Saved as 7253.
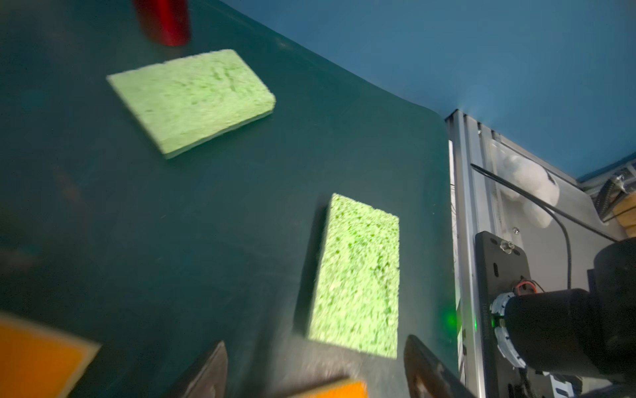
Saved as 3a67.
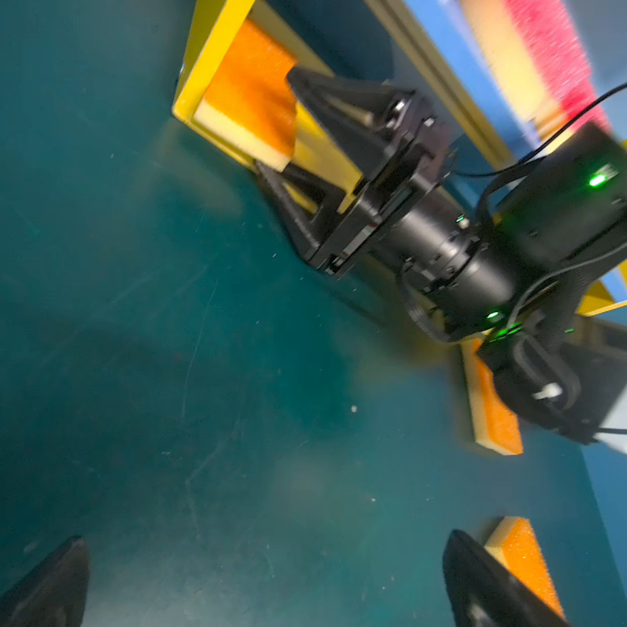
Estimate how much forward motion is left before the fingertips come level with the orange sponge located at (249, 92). Around 23.1 cm.
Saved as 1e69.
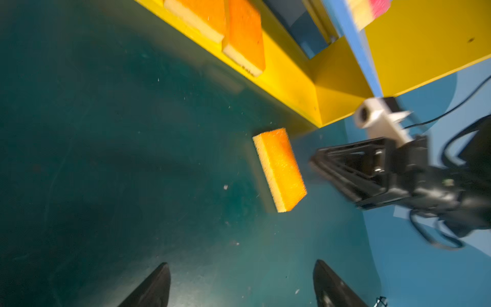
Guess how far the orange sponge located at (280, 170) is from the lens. Around 24.8 cm.
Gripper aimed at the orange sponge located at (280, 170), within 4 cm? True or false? False.
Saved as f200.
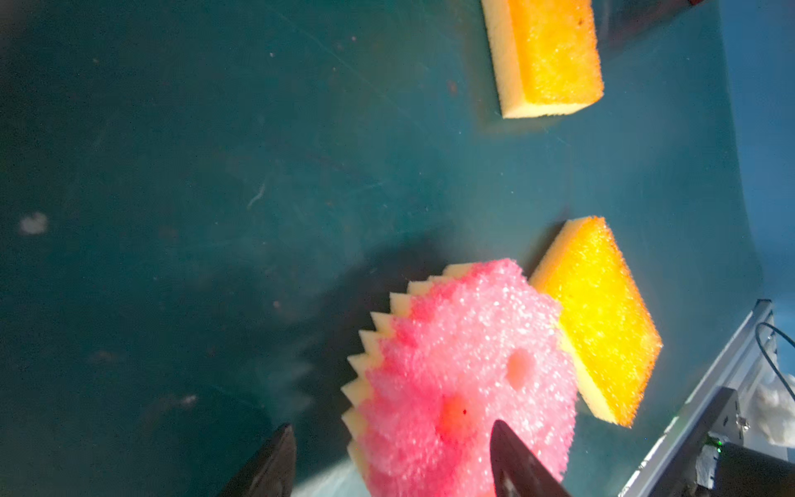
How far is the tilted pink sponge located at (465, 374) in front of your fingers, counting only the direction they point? Around 1.0 cm.
